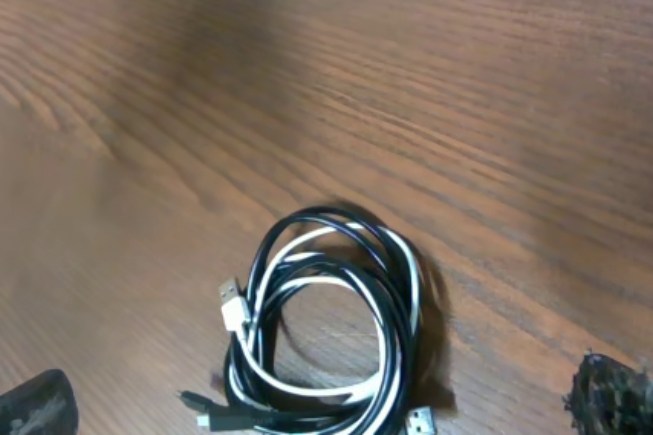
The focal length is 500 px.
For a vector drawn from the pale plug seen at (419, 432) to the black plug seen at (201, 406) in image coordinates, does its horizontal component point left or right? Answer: Left
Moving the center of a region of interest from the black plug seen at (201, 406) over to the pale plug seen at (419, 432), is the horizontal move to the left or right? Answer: Right
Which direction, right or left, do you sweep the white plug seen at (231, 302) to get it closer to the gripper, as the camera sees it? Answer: Right
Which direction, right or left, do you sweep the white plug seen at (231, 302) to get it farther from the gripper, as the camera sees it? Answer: Left
